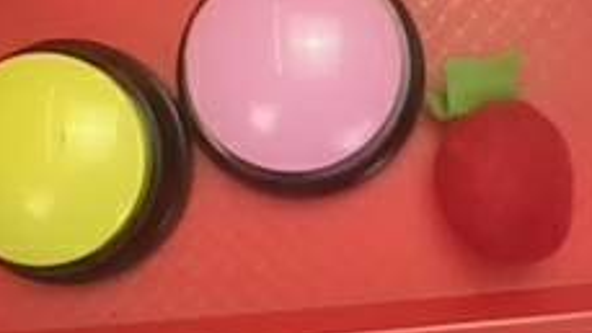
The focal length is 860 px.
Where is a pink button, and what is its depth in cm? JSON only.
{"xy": [298, 68], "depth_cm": 27.9}
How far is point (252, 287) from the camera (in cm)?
29.7
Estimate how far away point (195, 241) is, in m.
0.298
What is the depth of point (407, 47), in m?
0.292
